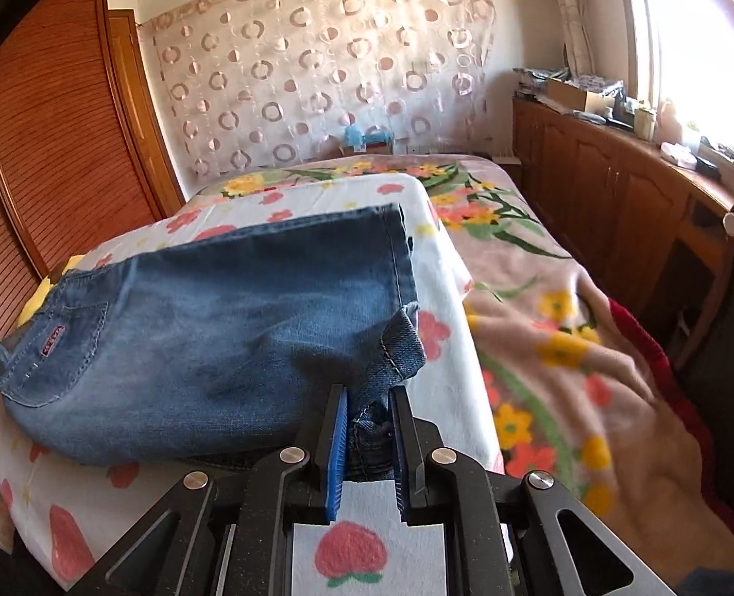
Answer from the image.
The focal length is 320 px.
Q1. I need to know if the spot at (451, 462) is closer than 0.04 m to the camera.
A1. No.

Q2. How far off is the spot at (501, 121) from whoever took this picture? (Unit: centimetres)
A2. 172.8 cm.

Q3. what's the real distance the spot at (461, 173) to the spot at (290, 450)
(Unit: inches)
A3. 45.7 in.

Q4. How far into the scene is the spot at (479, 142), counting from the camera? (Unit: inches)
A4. 71.9 in.

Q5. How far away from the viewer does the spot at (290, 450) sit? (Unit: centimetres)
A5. 7.4 cm.

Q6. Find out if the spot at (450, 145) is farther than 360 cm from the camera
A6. No.

